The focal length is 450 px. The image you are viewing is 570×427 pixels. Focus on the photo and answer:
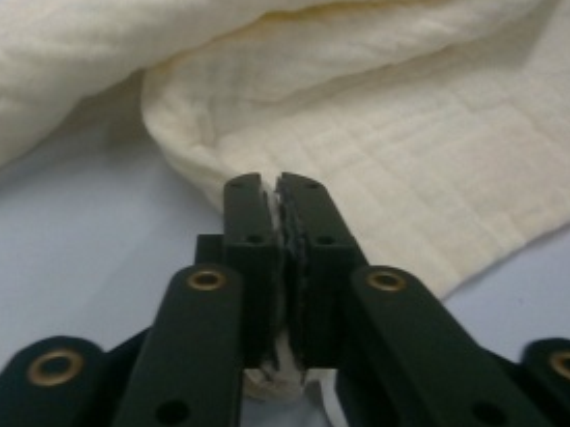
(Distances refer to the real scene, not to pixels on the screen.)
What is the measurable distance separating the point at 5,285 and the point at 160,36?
0.299 feet

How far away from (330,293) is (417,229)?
0.073 metres

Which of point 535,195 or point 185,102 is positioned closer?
point 185,102

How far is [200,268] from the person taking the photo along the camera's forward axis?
7.8 cm

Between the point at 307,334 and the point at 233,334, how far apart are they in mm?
25

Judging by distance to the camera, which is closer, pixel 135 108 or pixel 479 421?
pixel 479 421

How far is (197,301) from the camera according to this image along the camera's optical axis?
2.72 inches

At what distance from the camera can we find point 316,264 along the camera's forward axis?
0.269 ft

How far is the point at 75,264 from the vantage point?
139mm

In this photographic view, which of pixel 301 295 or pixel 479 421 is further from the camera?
pixel 301 295

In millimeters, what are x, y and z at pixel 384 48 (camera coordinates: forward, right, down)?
(167, 35, -59)

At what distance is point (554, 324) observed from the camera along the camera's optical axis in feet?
0.501

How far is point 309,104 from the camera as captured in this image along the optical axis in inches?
6.58

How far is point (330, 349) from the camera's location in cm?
8.6

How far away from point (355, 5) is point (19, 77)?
11.6 cm

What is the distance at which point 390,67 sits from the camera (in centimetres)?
18.0

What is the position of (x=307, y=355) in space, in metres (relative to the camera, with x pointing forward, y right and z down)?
(0.085, 0.004, 0.027)

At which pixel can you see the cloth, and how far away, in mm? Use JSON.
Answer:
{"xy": [382, 110], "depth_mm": 172}
